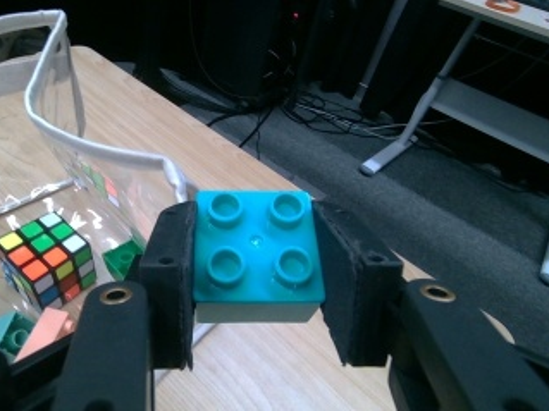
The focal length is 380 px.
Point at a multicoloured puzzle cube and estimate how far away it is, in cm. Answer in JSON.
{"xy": [45, 253], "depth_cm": 30.2}
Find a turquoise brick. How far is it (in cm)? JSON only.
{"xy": [259, 279], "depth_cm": 9.1}
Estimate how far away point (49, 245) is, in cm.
30.7
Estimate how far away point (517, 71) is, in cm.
152.5
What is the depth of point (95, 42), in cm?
156.5
